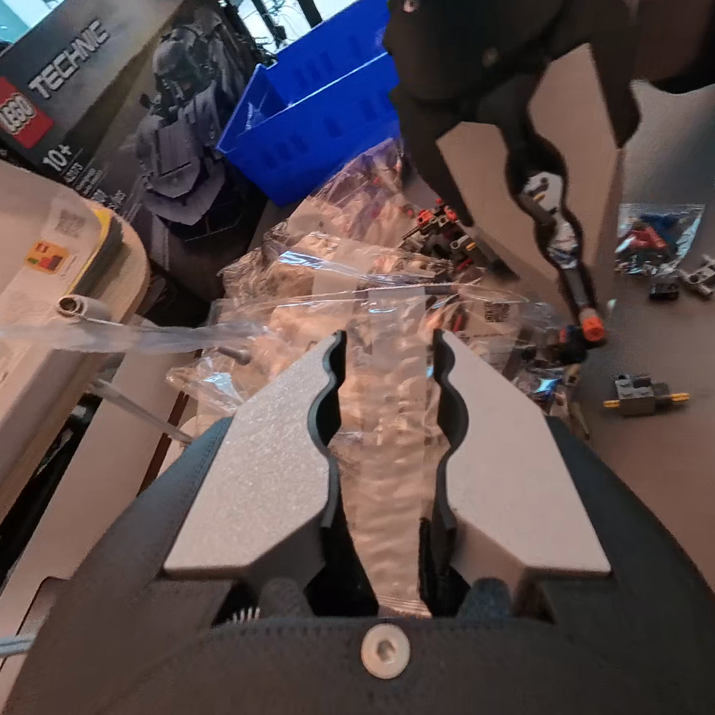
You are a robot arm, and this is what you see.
depth of the partly built dark module seen at [449, 236]
a) 0.35m b) 0.59m c) 1.02m
a
Next: the point at [594, 500] or the blue bin seen at [316, 129], which is closer to the camera?
a) the point at [594, 500] b) the blue bin seen at [316, 129]
a
How far away from the viewer does the sealed small bag seen at [658, 231] sit?
a) 2.40m b) 0.54m c) 0.26m d) 1.14m
c
